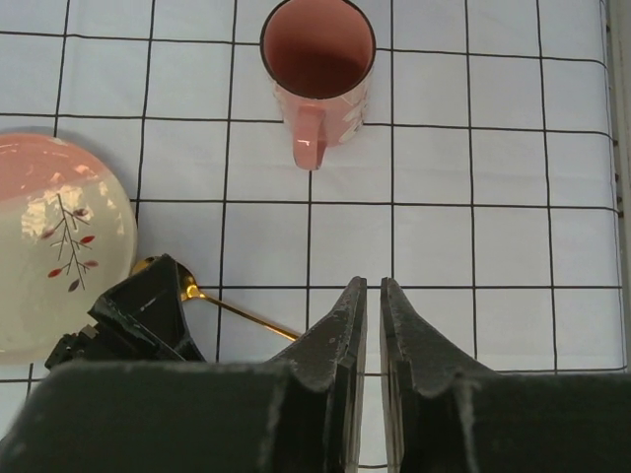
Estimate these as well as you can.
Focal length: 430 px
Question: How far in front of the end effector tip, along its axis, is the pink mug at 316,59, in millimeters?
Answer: 284 mm

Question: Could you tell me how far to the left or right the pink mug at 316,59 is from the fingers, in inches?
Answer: left: 2.1 in

